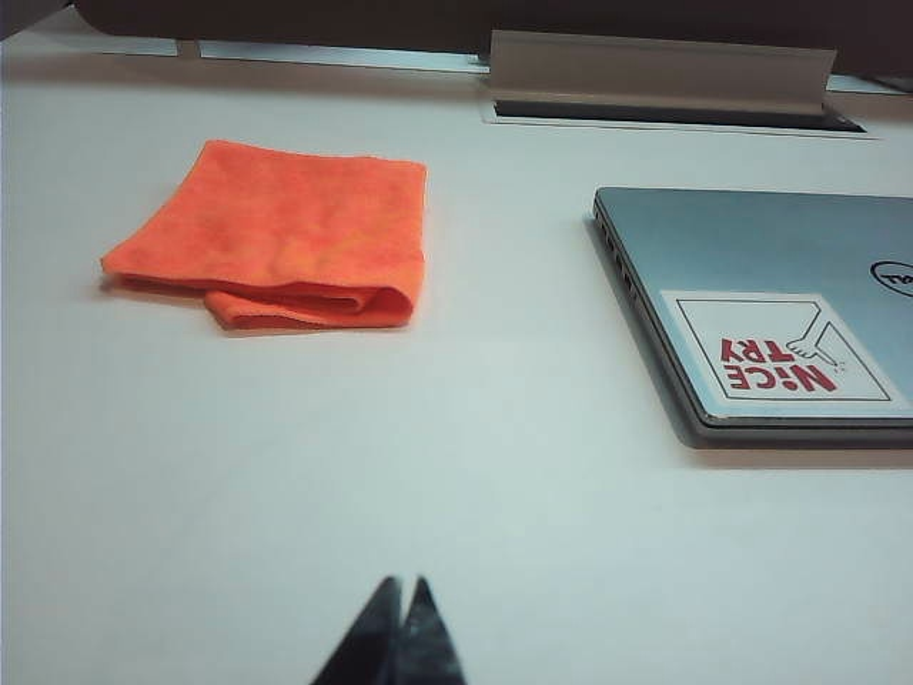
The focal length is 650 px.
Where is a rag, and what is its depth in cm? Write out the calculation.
Position in the image: (286, 251)
Edges: (141, 226), (425, 257)
Apparent size = √((425 − 141)² + (257 − 226)²) = 286 px
Actual size ≈ 16.5 cm
Distance = focal length × actual size / apparent size = 650 × 16.5 / 286 = 37.5 cm
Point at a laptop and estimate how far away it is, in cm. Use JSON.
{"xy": [771, 316], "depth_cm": 33.8}
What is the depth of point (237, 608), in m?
0.216
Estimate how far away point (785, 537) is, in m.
0.253
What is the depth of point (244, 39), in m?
0.688
